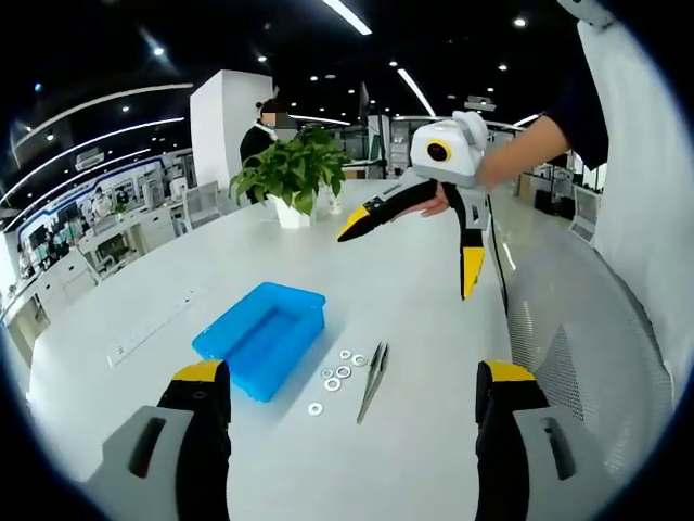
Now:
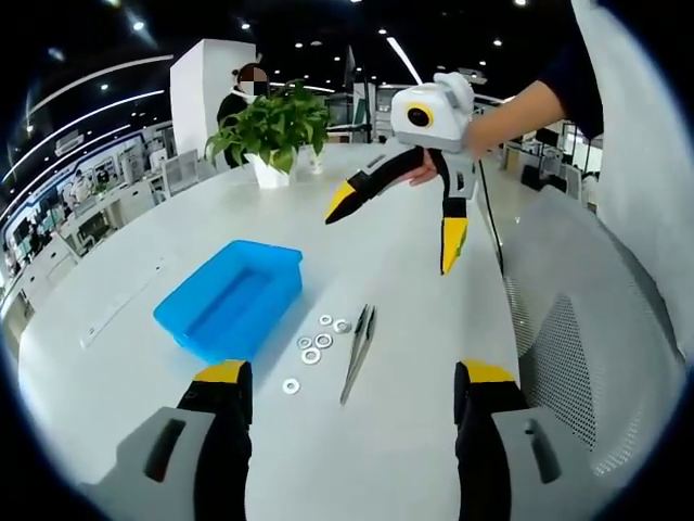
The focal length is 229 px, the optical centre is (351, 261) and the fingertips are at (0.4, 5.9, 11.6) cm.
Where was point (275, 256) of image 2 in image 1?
[301, 299]
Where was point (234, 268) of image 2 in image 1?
[263, 308]
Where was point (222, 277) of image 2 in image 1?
[253, 315]
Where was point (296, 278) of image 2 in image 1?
[320, 319]
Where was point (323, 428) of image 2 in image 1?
[342, 442]
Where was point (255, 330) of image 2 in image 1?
[283, 363]
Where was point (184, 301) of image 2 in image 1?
[219, 335]
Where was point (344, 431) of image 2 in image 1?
[362, 445]
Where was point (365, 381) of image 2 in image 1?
[381, 403]
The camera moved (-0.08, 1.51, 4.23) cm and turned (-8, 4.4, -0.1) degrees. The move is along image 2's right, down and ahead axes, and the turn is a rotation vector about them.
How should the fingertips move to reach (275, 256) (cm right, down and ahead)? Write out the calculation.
Match in image 1: (301, 299)
Lens distortion: too large to triangulate
Depth by eye ~ 28.7 cm
Right of the camera ~ -9.8 cm
Down from the camera ~ -0.6 cm
Offset = (right, down, depth) - fingertips = (-9.8, -0.6, 28.7) - (0.4, 5.9, 11.6) = (-10.2, -6.5, 17.1) cm
If I closed now, would that point be between the fingertips? no
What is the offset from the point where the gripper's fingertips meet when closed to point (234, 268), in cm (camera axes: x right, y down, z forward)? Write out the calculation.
Match in image 1: (263, 308)
Lens distortion: too large to triangulate
Depth by eye ~ 30.3 cm
Right of the camera ~ -17.0 cm
Down from the camera ~ 1.1 cm
Offset = (right, down, depth) - fingertips = (-17.0, 1.1, 30.3) - (0.4, 5.9, 11.6) = (-17.4, -4.8, 18.7) cm
If I closed now, would that point be between the fingertips? no
